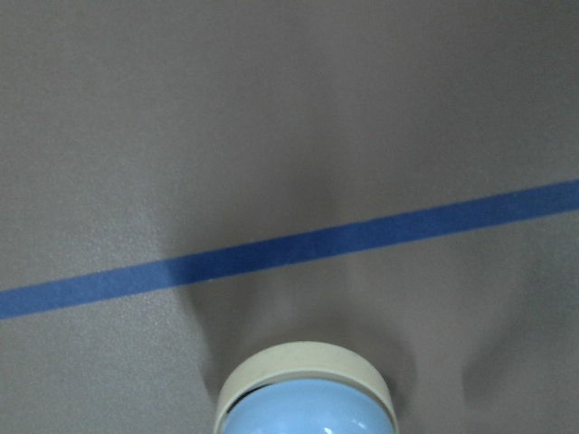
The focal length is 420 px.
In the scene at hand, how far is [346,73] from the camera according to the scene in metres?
0.117

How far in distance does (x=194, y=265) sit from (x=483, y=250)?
0.094 m

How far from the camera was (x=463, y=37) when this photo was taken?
114 millimetres

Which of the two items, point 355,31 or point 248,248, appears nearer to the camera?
point 355,31

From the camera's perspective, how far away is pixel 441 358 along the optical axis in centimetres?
15.2

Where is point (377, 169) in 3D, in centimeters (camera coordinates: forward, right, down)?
(12.7, 2.7, -1.5)

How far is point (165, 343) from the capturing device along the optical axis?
0.147 metres

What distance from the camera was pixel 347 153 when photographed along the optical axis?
0.410 feet

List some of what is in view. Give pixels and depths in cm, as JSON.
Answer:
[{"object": "light blue bell", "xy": [302, 408], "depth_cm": 12.7}]

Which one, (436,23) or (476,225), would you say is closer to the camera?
(436,23)

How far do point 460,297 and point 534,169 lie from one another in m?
0.048

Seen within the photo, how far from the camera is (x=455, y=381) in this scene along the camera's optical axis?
0.156 m

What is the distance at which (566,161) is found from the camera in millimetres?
127

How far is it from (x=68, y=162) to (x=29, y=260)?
0.037m

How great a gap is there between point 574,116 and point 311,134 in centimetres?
7.7

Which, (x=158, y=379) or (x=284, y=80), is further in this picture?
(x=158, y=379)

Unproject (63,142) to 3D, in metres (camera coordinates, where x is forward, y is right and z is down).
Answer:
(0.122, -0.066, -0.022)

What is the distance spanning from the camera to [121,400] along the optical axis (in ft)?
0.511
